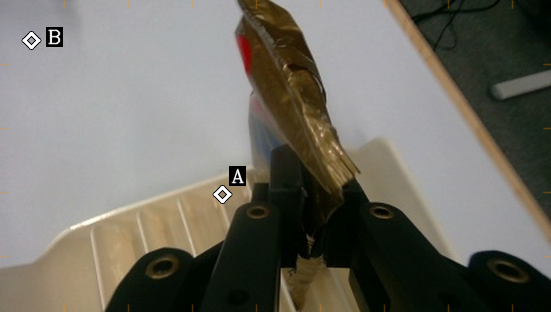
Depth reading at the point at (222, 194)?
About 240mm.

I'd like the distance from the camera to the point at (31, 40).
About 284mm.

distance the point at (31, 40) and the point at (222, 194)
About 255mm.

